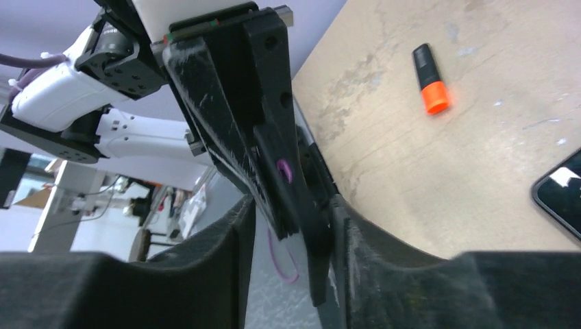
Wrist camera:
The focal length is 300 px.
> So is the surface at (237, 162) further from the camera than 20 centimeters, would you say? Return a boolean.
False
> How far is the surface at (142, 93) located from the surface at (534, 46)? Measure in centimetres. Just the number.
39.1
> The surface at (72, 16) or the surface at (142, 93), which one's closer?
surface at (142, 93)
